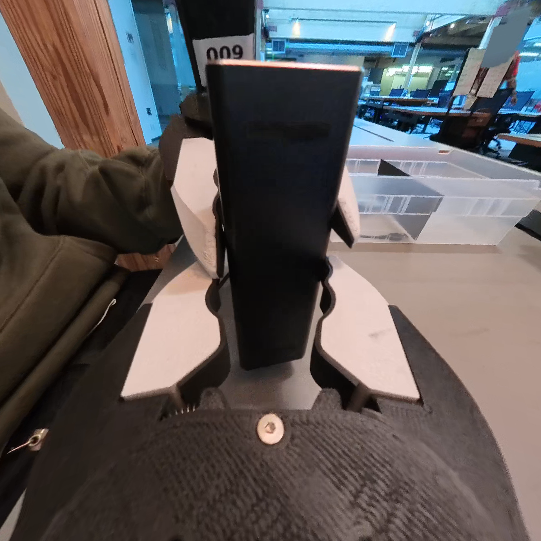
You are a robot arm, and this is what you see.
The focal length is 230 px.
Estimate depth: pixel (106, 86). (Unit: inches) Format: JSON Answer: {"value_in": 24.6}
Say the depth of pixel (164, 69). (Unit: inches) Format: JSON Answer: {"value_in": 172.1}
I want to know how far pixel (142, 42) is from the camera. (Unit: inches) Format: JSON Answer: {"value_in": 162.4}
